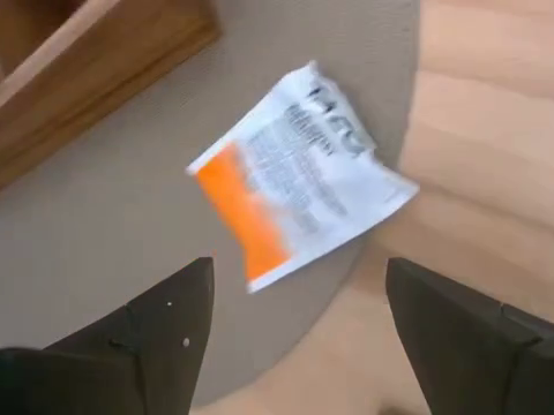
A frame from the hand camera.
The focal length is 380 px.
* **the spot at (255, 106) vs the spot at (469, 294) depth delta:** 7.0 cm
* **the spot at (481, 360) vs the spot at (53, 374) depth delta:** 3.1 cm
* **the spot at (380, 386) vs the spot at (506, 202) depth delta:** 2.2 cm
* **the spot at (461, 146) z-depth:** 12.5 cm
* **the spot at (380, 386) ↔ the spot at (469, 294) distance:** 7.9 cm
